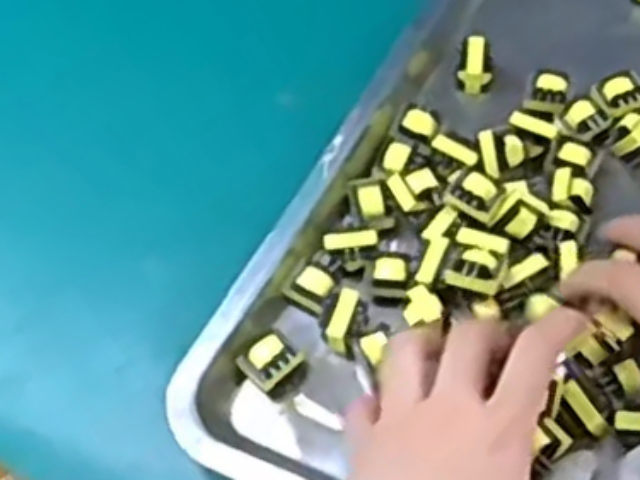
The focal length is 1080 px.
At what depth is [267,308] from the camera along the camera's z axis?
0.54 m

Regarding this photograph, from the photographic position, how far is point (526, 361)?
43.3 cm

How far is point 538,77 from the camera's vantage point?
0.57 m

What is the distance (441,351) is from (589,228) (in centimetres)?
10.8

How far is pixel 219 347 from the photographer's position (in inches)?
20.28

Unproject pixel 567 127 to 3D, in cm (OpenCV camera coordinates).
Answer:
(12.8, -5.9, 54.7)

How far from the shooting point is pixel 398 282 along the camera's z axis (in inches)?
20.34

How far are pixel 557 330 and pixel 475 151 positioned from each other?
5.08 inches

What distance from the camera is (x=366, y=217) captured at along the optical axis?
53.6 cm

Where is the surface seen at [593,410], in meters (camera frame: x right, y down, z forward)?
(0.121, 0.076, 0.465)

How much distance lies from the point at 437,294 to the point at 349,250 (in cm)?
5.2

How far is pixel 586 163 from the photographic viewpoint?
1.747 feet

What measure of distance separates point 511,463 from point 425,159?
18.3 cm

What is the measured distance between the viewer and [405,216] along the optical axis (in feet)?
1.77

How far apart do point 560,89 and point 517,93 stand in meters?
0.03

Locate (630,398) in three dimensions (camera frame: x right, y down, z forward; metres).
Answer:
(0.138, 0.071, 0.465)

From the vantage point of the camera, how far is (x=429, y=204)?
1.734ft
